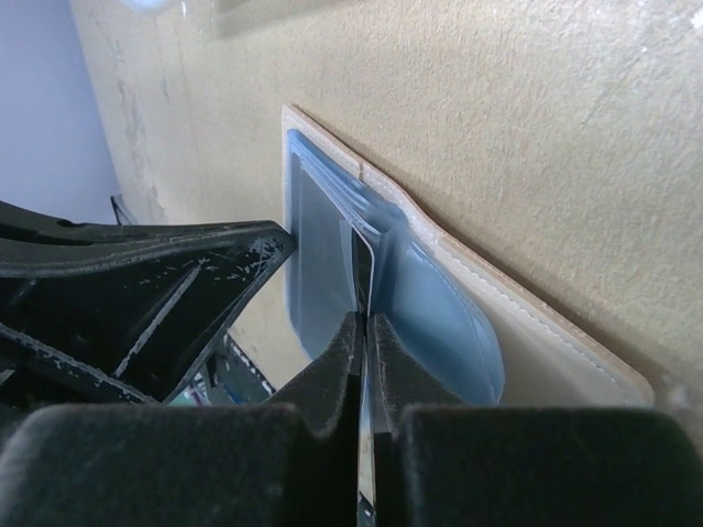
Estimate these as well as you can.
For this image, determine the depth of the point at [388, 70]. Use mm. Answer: about 135 mm
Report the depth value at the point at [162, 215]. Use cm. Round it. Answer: about 46 cm
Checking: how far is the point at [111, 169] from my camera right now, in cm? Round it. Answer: about 69 cm
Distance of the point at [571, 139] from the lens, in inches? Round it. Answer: about 4 in
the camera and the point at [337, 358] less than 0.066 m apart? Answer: no
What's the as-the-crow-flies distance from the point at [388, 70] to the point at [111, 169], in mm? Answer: about 656 mm
